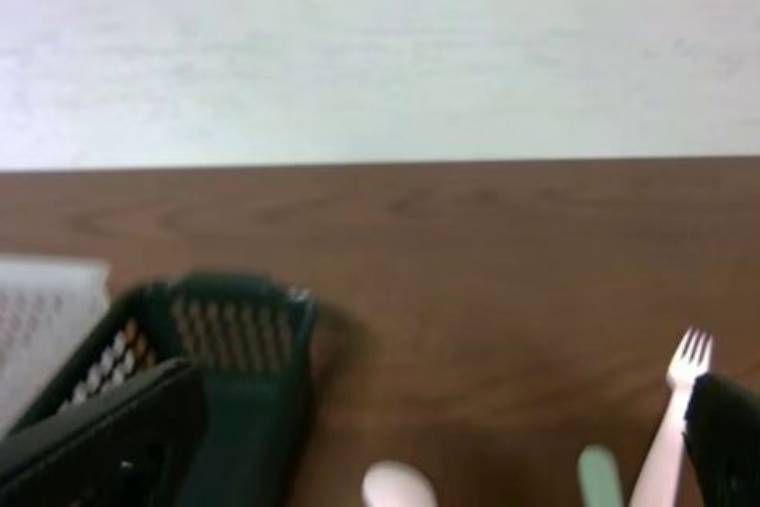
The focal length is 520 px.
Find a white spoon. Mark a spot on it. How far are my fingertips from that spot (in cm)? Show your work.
Where the fingertips would meet: at (440, 408), depth ≈ 9.5 cm
White spoon: at (395, 484), depth ≈ 31.2 cm
Ahead = object depth - fingertip depth = 31.2 - 9.5 = 21.7 cm
Right of the fingertips ≈ -2.8 cm
Down from the fingertips ≈ 12.6 cm
Straight-line distance = sqrt(ahead^2 + right^2 + down^2) = sqrt(21.7^2 + (-2.8)^2 + 12.6^2) = 25.2 cm
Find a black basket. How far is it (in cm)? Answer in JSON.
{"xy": [222, 319], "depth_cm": 33.4}
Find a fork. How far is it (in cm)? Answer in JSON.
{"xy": [691, 349], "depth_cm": 39.4}
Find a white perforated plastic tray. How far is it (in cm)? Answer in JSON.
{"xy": [22, 301], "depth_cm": 34.4}
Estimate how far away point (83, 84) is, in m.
0.535
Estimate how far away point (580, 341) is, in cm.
40.1
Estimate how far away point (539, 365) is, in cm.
38.3
